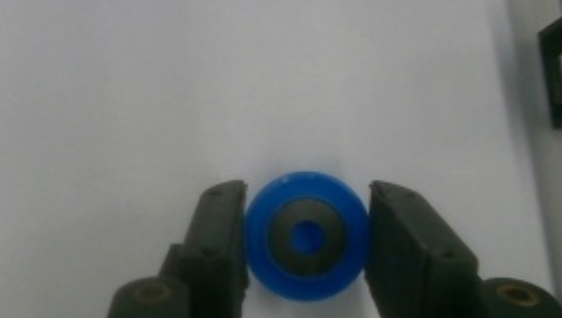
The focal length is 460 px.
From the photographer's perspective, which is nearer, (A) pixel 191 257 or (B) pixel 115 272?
(A) pixel 191 257

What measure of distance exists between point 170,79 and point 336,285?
0.07m

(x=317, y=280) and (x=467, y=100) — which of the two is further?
(x=467, y=100)

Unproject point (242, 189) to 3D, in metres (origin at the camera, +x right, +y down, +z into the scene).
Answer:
(-0.008, 0.007, 0.096)

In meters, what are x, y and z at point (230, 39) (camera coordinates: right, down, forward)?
(-0.014, -0.033, 0.128)

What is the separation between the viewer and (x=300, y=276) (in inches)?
3.42

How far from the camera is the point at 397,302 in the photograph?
0.254 feet

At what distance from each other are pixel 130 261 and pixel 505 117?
10.9cm

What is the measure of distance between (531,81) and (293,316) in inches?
3.61

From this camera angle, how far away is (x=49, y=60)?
0.407 feet

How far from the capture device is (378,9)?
0.432ft

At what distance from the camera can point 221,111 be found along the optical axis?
12.5cm

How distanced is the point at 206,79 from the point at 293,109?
25 millimetres

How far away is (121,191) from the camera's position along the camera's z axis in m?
0.12

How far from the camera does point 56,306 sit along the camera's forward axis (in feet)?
0.38

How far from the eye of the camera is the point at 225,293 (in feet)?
0.22

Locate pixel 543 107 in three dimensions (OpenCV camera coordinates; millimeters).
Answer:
(72, -14, 130)

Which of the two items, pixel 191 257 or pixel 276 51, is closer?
pixel 191 257

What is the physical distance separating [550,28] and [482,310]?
92 mm

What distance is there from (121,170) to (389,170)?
0.235 ft

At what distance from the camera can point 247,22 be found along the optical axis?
0.423 ft
